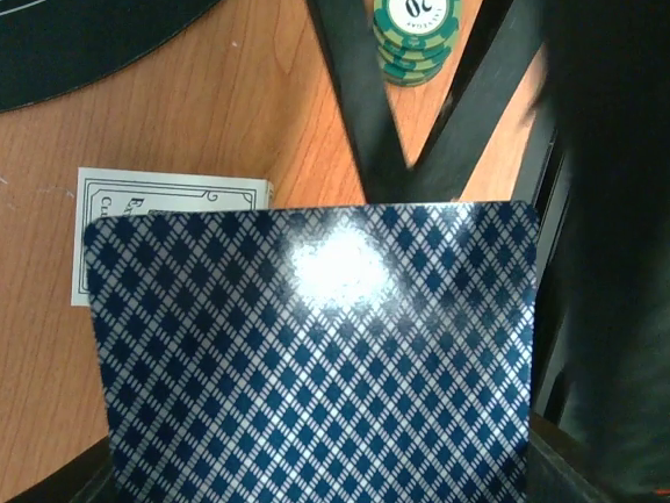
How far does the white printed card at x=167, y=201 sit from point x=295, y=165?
Around 2.5 inches
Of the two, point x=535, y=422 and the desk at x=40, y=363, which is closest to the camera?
Point x=535, y=422
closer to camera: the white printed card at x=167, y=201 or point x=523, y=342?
Point x=523, y=342
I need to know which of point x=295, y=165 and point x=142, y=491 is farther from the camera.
Point x=295, y=165
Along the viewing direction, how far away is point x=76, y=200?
Around 9.0 inches
